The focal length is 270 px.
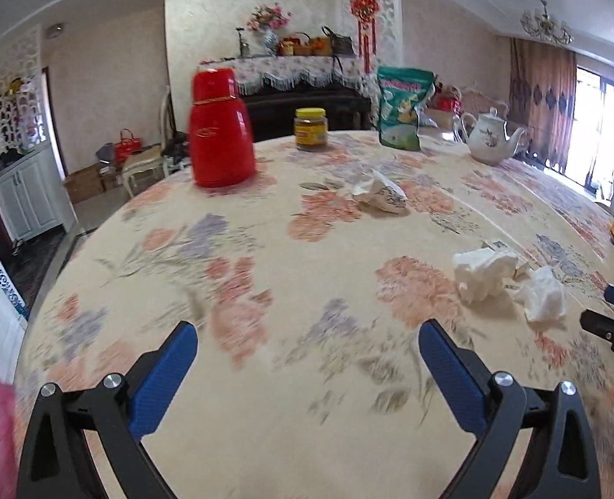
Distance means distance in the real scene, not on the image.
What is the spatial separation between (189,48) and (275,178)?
7.619 ft

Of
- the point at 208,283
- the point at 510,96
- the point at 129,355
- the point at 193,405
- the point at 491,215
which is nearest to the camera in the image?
the point at 193,405

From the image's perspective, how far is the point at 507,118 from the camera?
382.2 cm

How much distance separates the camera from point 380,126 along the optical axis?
0.705m

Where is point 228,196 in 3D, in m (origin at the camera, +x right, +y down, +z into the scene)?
(-0.140, -0.095, 0.462)

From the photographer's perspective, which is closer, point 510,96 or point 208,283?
point 208,283

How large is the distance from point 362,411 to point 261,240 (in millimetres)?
241

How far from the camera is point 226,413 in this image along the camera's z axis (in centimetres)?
16.0

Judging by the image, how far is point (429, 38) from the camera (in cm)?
268.8

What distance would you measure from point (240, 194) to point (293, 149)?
0.996 ft

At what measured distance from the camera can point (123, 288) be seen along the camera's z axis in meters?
0.268

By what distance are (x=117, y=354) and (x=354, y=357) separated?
0.215m

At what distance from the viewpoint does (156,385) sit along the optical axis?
0.239 ft

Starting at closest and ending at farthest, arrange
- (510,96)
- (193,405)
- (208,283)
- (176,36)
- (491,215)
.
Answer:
1. (193,405)
2. (208,283)
3. (491,215)
4. (176,36)
5. (510,96)

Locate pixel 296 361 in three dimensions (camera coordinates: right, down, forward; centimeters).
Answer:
(-0.9, 8.8, 19.8)

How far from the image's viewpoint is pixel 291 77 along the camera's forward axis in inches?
80.94

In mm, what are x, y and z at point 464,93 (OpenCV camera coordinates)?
(2510, -2501, 3246)

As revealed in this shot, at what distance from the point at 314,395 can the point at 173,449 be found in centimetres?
11.2

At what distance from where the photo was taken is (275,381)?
0.184 m

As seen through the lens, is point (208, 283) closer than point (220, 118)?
Yes

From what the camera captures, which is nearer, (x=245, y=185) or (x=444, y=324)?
(x=444, y=324)

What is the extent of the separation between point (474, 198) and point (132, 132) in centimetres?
392.9

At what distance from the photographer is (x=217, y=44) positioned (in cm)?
186.0
